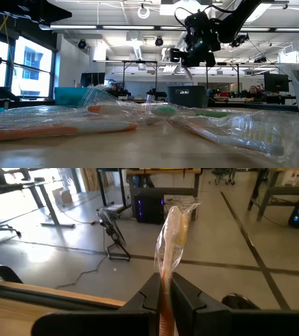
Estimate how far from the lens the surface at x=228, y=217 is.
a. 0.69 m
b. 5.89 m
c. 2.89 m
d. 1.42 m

c. 2.89 m

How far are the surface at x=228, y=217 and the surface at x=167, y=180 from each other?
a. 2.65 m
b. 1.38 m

b. 1.38 m

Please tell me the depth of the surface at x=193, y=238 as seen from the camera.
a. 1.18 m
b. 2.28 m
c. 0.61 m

b. 2.28 m

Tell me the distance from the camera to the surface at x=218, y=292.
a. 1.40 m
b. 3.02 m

a. 1.40 m

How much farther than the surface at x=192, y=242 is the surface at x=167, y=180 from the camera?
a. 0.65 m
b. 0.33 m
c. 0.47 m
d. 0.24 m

a. 0.65 m

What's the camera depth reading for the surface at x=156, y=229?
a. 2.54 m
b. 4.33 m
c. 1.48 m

a. 2.54 m

